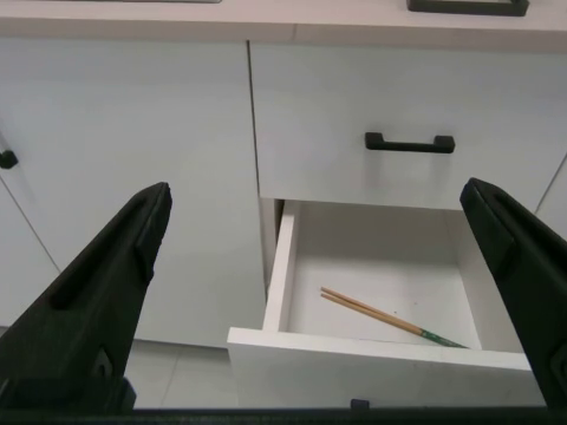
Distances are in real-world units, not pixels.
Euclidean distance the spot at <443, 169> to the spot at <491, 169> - 60 millimeters
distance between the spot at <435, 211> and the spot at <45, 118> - 679 millimeters
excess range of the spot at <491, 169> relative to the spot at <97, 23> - 81 millimeters
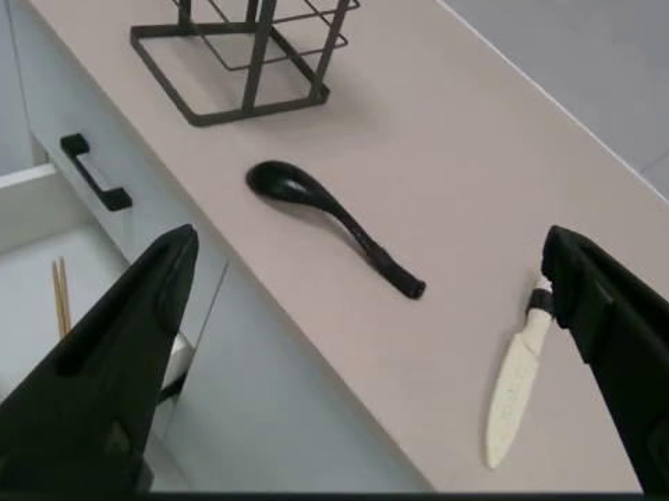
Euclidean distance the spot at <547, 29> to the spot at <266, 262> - 623 millimeters
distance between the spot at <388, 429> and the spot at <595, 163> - 562 millimeters
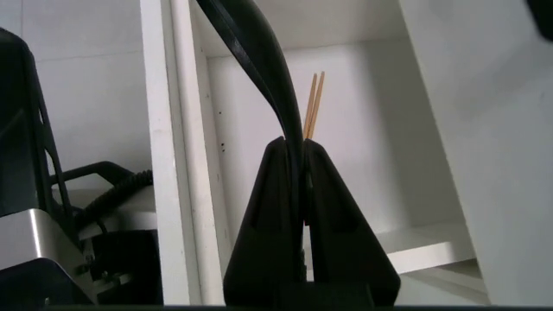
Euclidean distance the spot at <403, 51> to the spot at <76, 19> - 952 millimeters
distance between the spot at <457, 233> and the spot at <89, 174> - 599 millimeters
